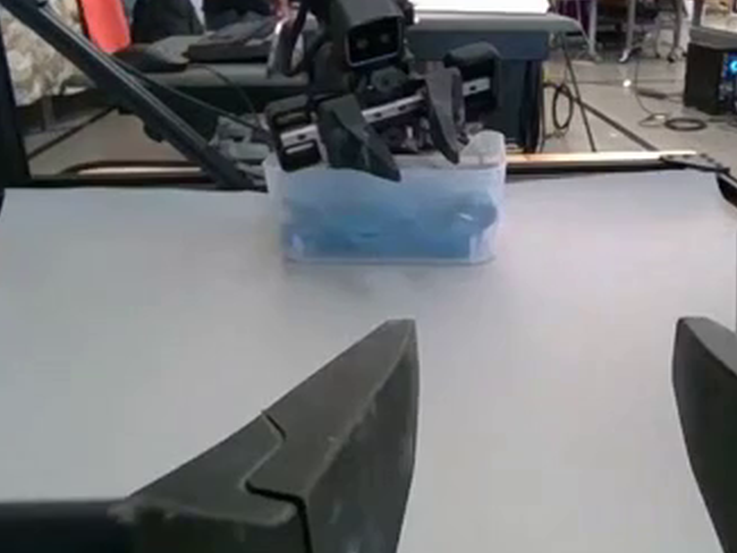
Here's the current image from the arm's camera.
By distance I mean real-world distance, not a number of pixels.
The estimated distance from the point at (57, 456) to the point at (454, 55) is 379 millimeters.
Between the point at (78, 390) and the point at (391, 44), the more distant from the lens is the point at (391, 44).
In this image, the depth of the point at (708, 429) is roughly 89 millimeters.
